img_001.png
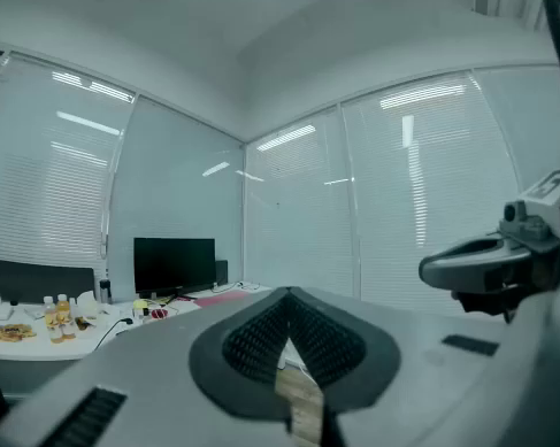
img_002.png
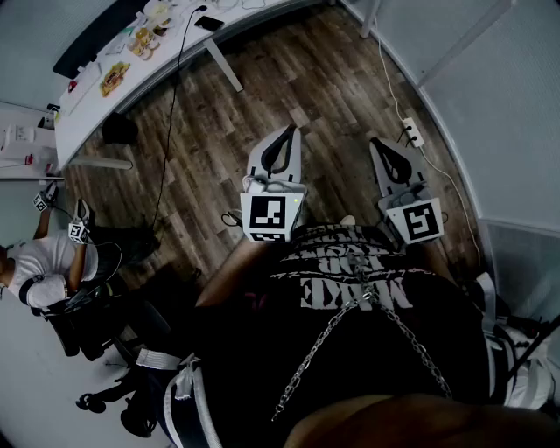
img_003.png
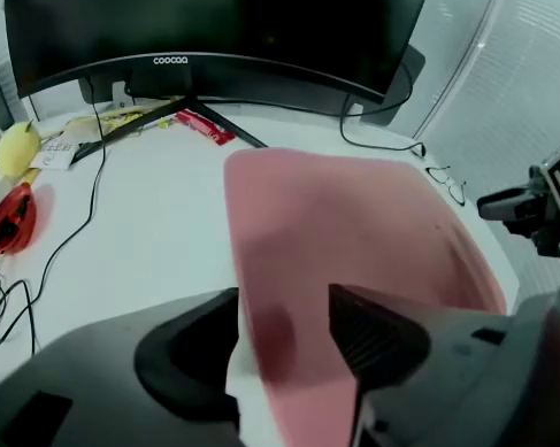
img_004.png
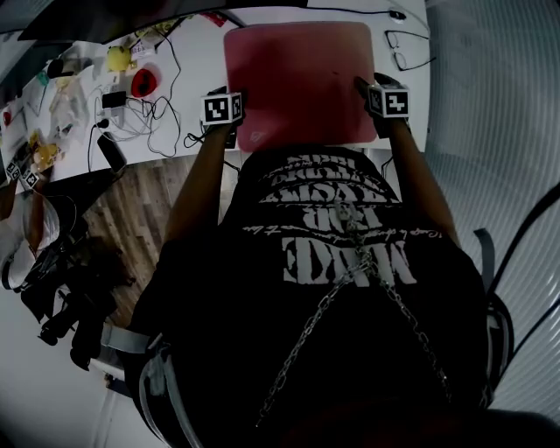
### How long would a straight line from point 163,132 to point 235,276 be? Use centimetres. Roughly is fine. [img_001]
Around 154 centimeters

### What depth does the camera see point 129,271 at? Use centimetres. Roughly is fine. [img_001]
Around 106 centimeters

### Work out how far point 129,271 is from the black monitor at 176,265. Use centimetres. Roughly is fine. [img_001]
Around 37 centimeters

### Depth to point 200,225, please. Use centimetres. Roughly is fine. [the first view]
Around 156 centimeters

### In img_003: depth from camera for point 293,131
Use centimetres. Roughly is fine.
Around 30 centimeters

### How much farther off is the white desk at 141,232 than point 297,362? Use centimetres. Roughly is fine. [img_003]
Around 2 centimeters

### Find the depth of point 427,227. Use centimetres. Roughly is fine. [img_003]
Around 24 centimeters

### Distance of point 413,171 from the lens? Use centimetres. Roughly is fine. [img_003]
Around 34 centimeters

